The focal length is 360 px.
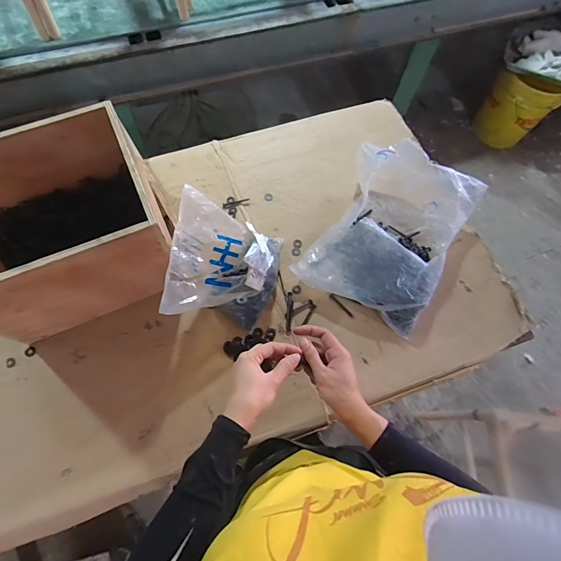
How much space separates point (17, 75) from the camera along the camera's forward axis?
1.105m

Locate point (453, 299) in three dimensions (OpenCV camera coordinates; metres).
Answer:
(0.344, 0.038, 0.723)

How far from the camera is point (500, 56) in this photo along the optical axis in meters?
1.741

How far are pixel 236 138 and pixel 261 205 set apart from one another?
0.212 m

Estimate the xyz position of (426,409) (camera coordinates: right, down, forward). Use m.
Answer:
(0.542, 0.483, 1.357)

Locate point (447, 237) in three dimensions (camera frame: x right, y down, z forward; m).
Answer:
(0.315, -0.082, 0.682)

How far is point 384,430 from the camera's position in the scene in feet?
1.526

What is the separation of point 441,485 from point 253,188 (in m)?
0.672

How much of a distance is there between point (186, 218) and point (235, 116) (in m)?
1.614

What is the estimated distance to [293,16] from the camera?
50.10 inches

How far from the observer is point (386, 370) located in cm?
67.1

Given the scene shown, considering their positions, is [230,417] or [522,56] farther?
[522,56]

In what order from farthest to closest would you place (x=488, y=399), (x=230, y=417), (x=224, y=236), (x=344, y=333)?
(x=488, y=399), (x=344, y=333), (x=224, y=236), (x=230, y=417)

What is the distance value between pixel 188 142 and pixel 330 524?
197.8 cm

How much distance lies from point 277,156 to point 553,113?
175.6 cm

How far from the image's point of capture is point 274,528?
0.263 metres

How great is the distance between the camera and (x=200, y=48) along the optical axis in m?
1.261

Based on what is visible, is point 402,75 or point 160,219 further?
point 402,75

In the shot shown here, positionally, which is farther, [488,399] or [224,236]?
[488,399]

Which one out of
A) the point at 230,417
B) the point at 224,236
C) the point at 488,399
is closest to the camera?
the point at 230,417

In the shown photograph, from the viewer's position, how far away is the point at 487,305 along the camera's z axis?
706mm

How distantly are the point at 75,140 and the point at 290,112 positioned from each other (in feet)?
5.532

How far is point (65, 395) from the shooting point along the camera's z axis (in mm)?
640
